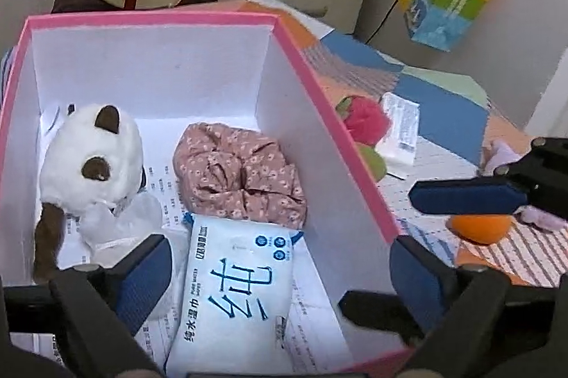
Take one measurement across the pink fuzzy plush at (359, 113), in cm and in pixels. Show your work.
Actual size ≈ 5.0 cm
Edges: (348, 97), (379, 140)
Apparent size = √((379 − 348)² + (140 − 97)²) = 53 px
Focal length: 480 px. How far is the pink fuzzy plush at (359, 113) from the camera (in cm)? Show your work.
Depth = focal length × actual size ÷ apparent size = 480 × 5.0 ÷ 53 = 45.3 cm
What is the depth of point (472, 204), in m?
0.205
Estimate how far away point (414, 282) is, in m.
0.120
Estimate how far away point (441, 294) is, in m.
0.101
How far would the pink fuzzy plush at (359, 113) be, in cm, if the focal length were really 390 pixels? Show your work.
Depth = focal length × actual size ÷ apparent size = 390 × 5.0 ÷ 53 = 36.8 cm
